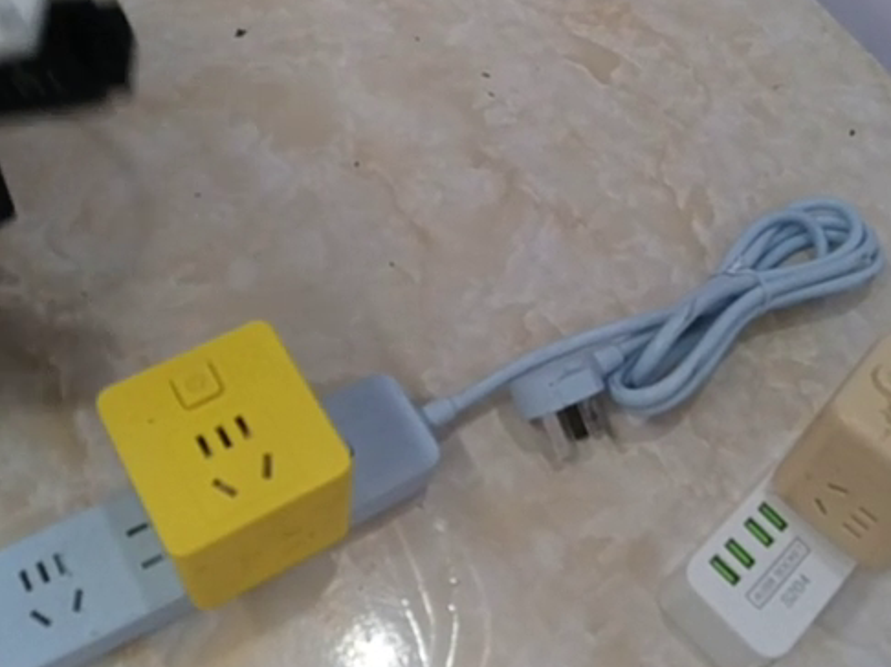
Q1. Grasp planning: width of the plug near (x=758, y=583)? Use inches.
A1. I'd put it at 2.5 in.

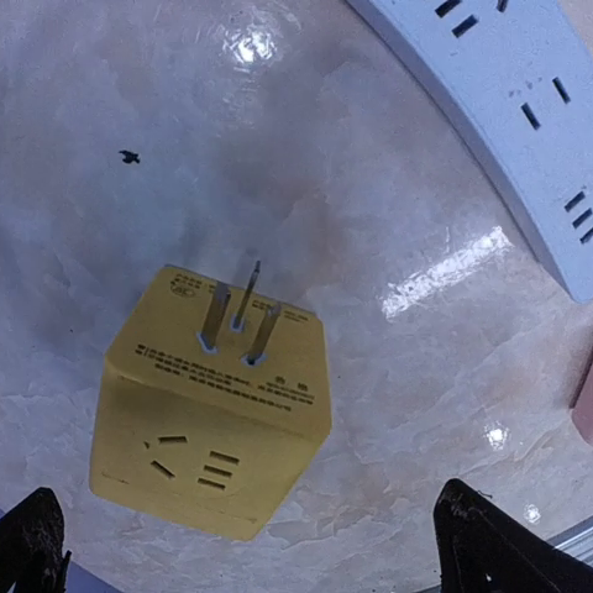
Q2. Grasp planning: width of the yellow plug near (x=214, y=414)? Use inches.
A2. I'd put it at 2.3 in.

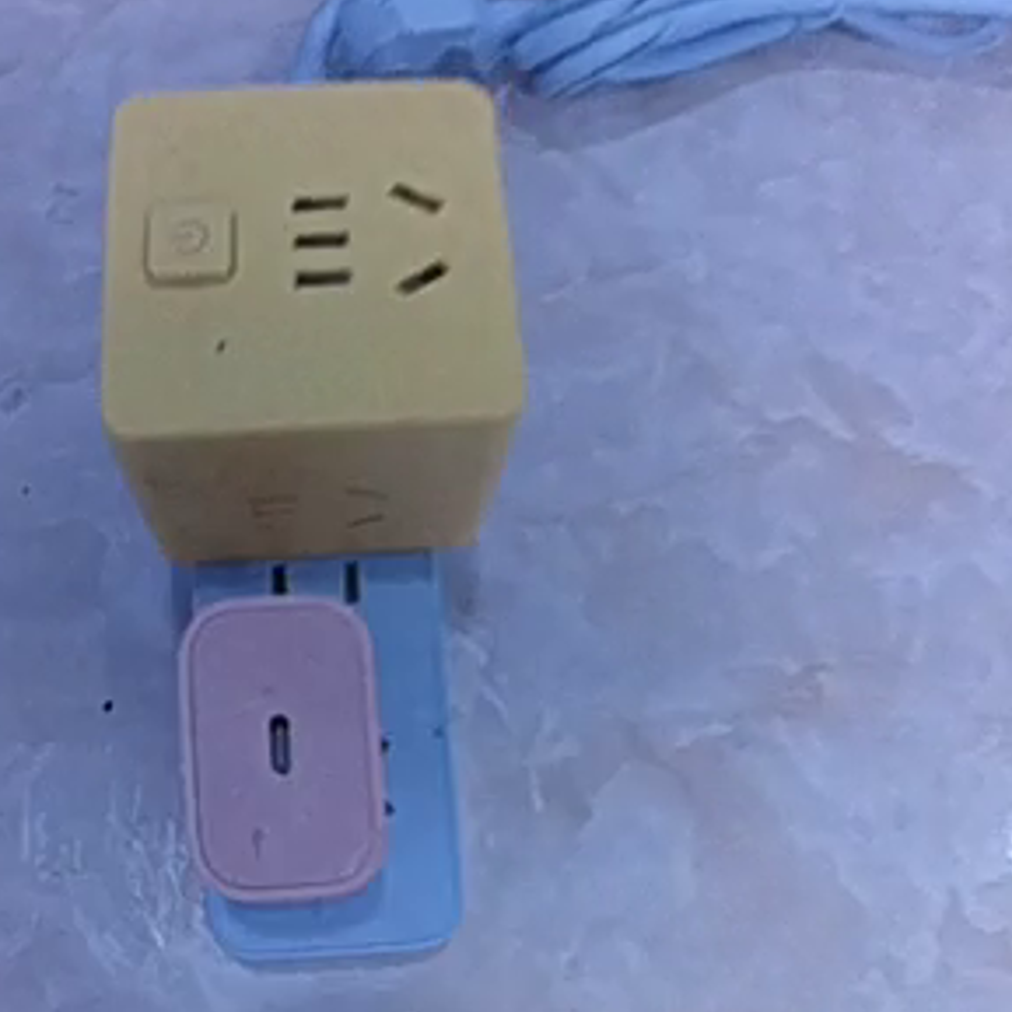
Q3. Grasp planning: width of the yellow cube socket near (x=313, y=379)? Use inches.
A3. I'd put it at 2.3 in.

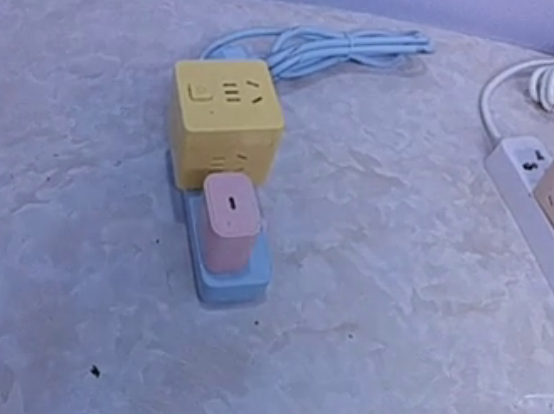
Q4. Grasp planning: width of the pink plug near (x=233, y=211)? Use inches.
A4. I'd put it at 1.2 in.

